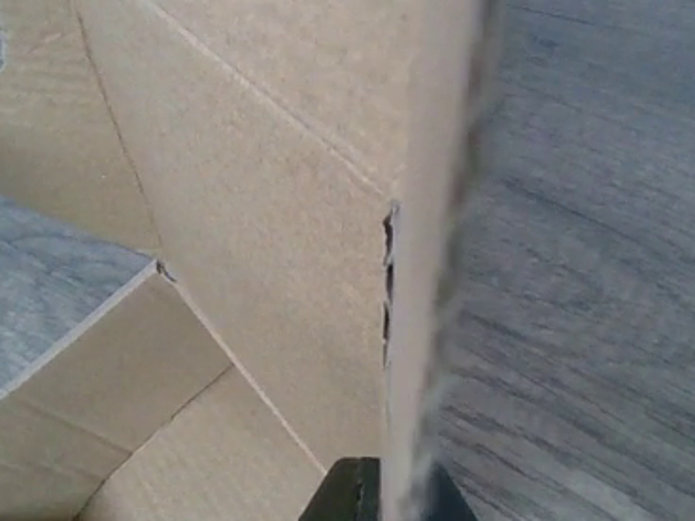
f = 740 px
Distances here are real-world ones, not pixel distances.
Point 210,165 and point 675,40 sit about 20.8 cm from each other.
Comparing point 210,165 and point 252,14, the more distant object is point 210,165.
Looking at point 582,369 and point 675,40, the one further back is point 675,40.
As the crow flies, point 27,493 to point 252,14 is 18.6 cm.
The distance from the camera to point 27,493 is 22.9 cm.
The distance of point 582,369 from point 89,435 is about 15.4 cm.
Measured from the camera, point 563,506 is 21.1 cm away.
